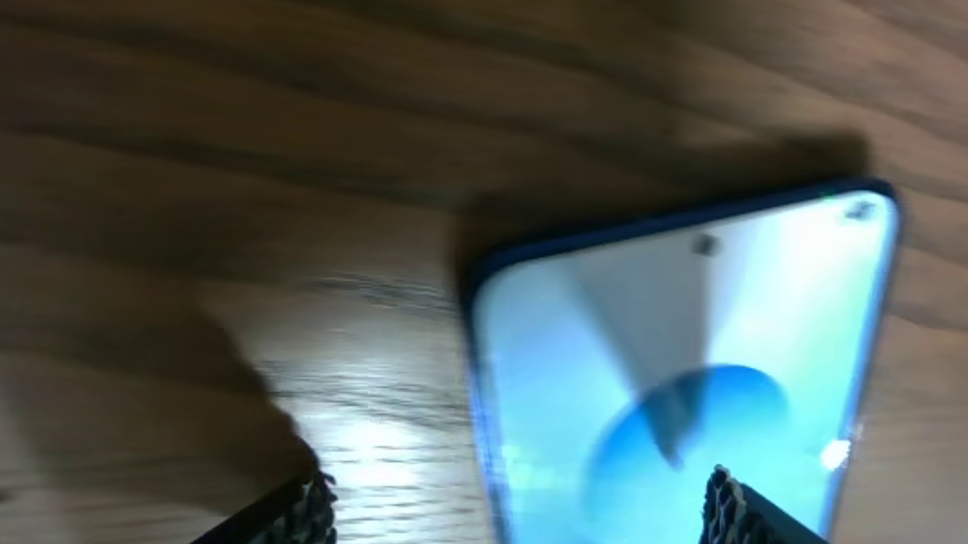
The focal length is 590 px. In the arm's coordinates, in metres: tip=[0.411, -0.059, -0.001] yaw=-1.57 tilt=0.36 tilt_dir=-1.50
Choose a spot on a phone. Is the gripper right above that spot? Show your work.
Phone: at (671, 330)
Spot straight below the gripper: (503, 497)
Offset right in the picture: about 0.026 m
Offset up in the picture: about 0.029 m
Picture right, in the arm's axes = (cos(yaw), sin(yaw)) = (cos(-1.57), sin(-1.57)) = (0.001, -1.000)
Picture up, in the arm's axes = (-sin(yaw), cos(yaw)) = (1.000, 0.001)
Move = offset right * picture right + offset up * picture up = 0.026 * (0.001, -1.000) + 0.029 * (1.000, 0.001) = (0.029, -0.026) m
Target = tip + move = (0.411, -0.059) + (0.029, -0.026) = (0.440, -0.085) m
Distance to move = sqrt(0.029^2 + (-0.026)^2) = 0.039 m
Lined up (within 0.02 m)? 0.039 >= 0.02, so no
